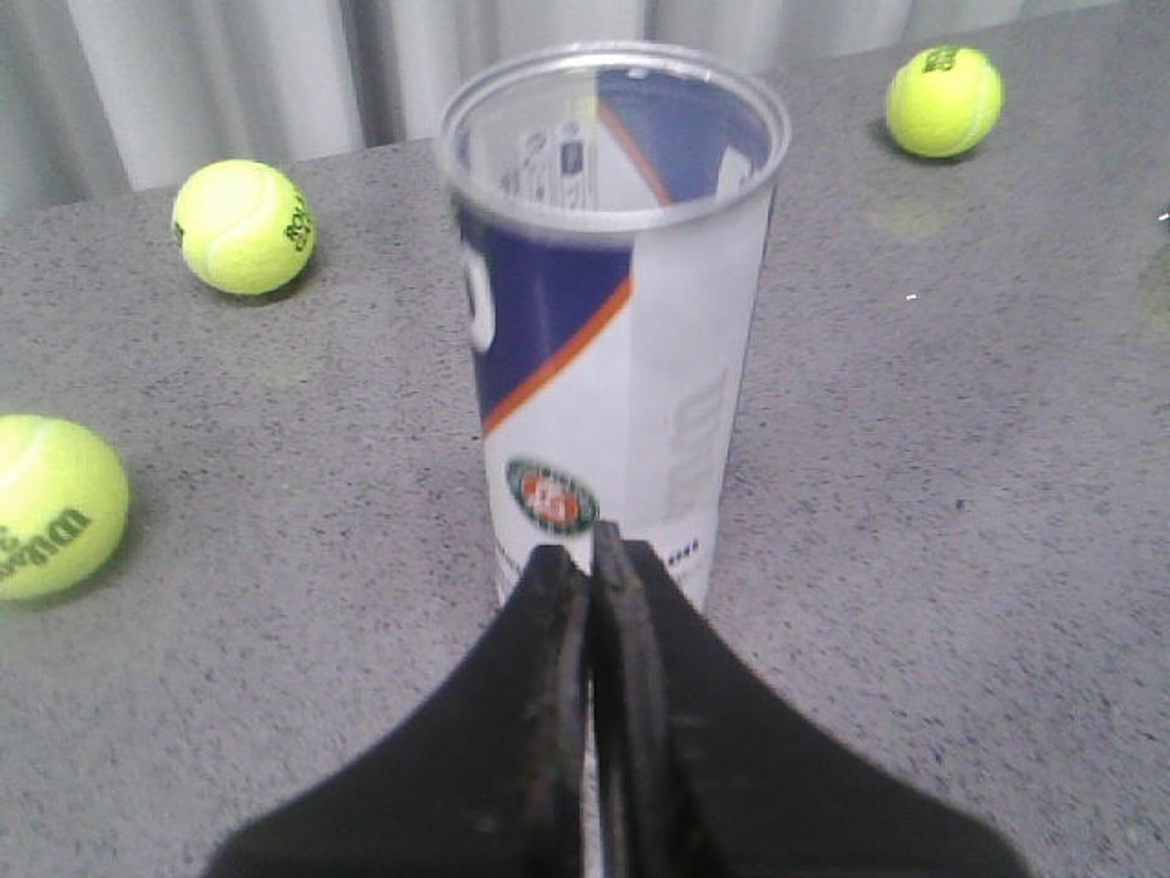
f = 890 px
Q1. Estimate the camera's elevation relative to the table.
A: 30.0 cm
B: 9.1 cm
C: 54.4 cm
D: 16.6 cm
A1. A

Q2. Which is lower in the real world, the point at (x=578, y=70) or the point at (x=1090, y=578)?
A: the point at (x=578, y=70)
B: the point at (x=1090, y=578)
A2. B

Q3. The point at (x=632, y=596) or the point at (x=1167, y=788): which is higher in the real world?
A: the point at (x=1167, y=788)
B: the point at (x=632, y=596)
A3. B

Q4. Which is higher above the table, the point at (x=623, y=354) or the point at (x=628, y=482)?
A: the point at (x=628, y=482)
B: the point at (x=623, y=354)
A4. B

